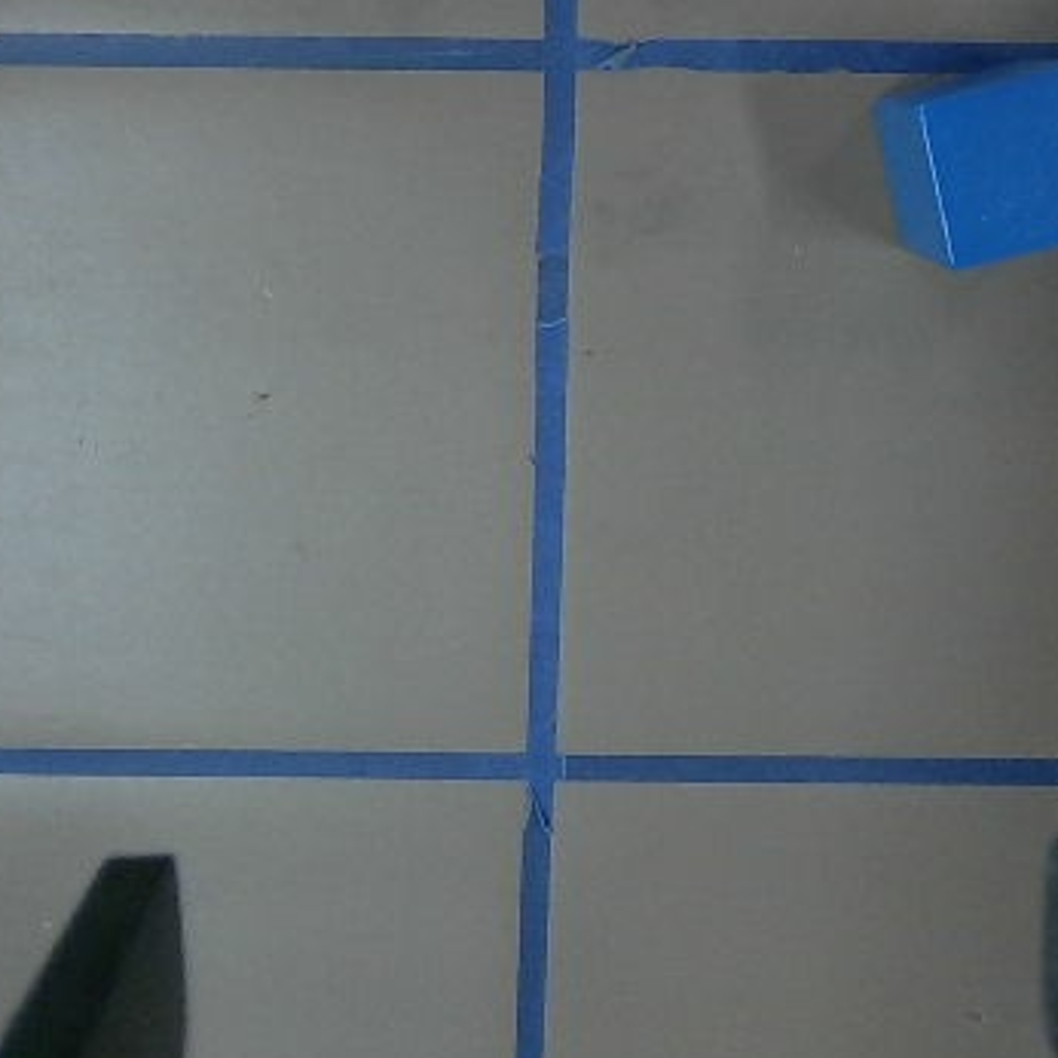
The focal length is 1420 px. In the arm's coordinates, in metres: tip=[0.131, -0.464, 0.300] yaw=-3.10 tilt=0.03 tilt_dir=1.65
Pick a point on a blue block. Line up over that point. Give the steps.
Blue block: at (998, 166)
Where the gripper would land: (536, 413)
Error right in the picture ≈ 0.129 m
Error up in the picture ≈ 0.077 m
Picture right, in the arm's axes = (cos(yaw), sin(yaw)) = (cos(-3.10), sin(-3.10)) = (-0.999, -0.042)
Picture up, in the arm's axes = (-sin(yaw), cos(yaw)) = (0.042, -0.999)
Move = error right * picture right + error up * picture up = 0.129 * (-0.999, -0.042) + 0.077 * (0.042, -0.999) = (-0.126, -0.082) m
Goal = tip + move = (0.131, -0.464) + (-0.126, -0.082) = (0.005, -0.546) m
Length of the move = sqrt((-0.126)^2 + (-0.082)^2) = 0.150 m
Lined up to begin with (within 0.02 m)? 0.150 >= 0.02, so no
